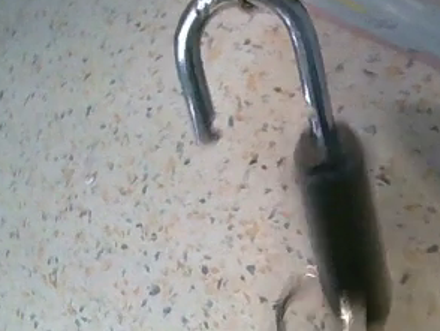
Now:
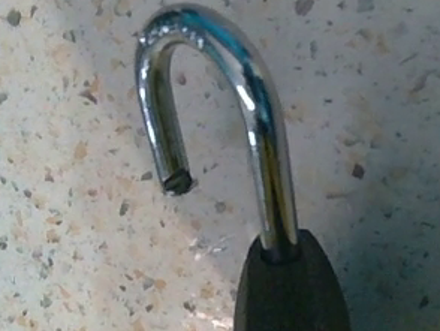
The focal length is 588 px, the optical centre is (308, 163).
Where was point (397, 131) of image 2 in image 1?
out of view
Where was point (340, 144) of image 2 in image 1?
out of view
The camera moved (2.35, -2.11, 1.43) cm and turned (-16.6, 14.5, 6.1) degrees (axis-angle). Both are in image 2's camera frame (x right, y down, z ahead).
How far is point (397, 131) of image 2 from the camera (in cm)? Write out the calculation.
Same point in image 1: out of view, so can't triangulate
Depth by eye ≈ 8.8 cm
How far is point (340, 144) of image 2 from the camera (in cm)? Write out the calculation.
Same point in image 1: out of view, so can't triangulate
Depth by eye ≈ 9.1 cm
